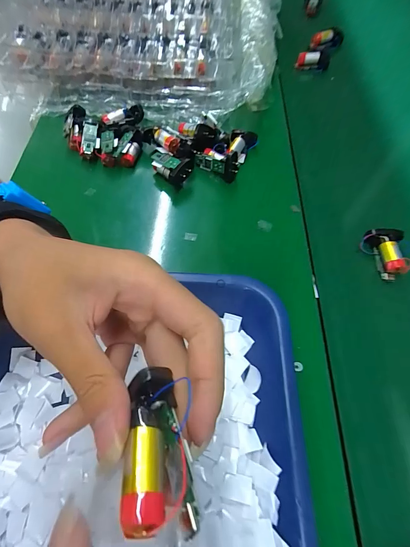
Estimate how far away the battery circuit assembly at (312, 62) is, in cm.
45.4
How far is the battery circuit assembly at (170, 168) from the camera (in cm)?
33.1
